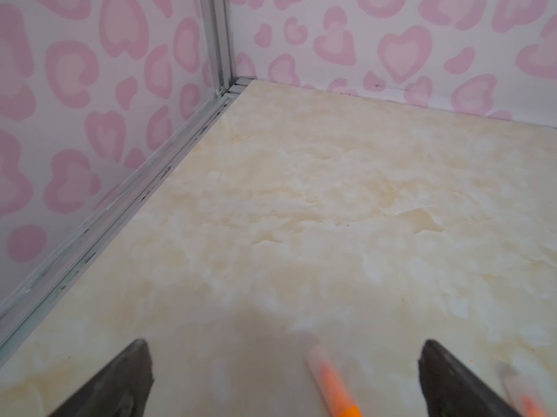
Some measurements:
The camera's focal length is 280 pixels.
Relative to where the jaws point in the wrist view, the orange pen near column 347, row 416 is 86 millimeters down.
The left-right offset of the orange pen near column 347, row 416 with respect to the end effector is 38 millimeters right.
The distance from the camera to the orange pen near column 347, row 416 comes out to 157 millimeters.
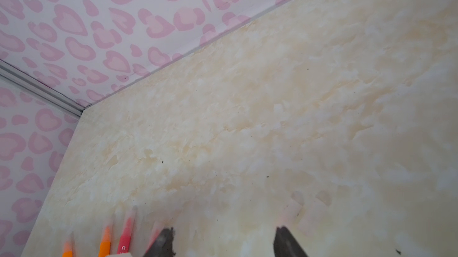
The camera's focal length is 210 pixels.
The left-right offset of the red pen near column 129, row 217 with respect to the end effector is 154 millimeters left.
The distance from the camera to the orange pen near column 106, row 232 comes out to 360 millimeters.
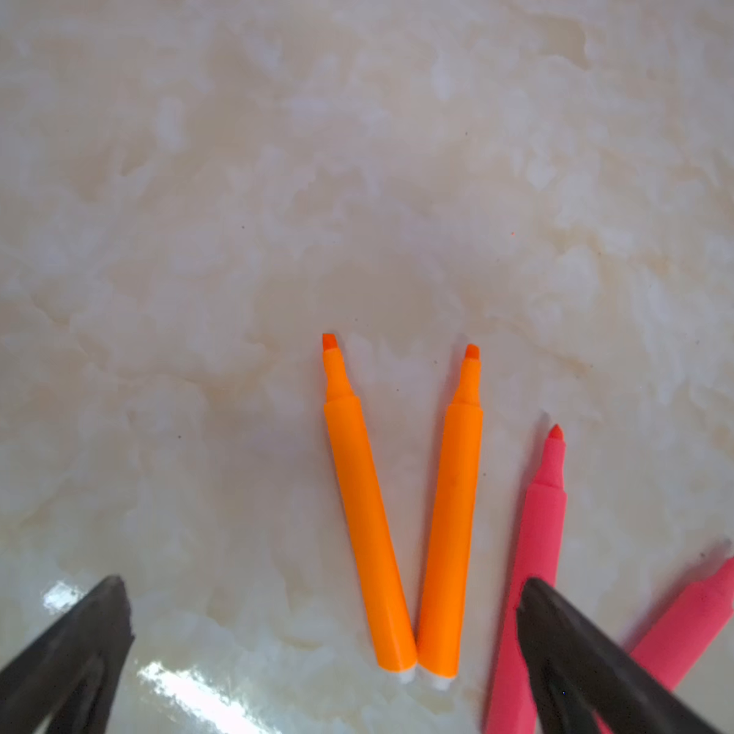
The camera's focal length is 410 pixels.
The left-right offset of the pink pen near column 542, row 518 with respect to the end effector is 93 millimeters right.
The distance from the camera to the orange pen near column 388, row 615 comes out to 155 millimeters.
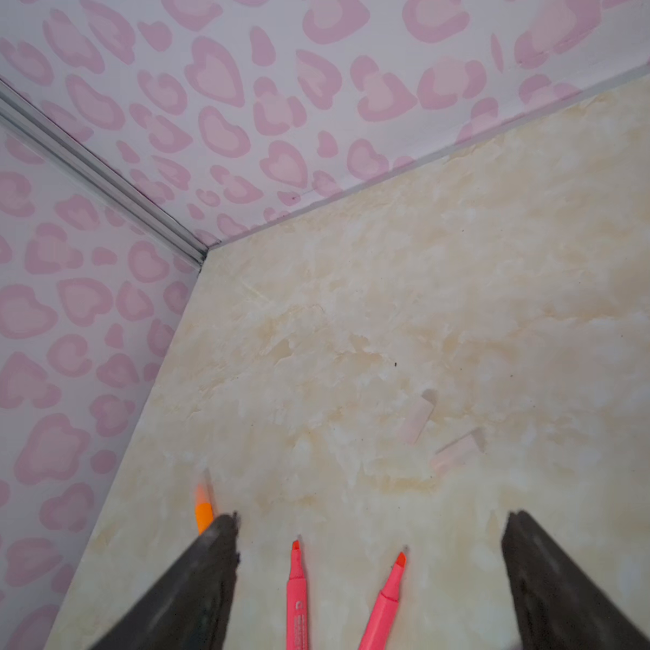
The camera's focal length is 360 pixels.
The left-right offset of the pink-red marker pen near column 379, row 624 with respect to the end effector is 9 millimeters right.
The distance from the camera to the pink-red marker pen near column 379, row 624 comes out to 237 millimeters.
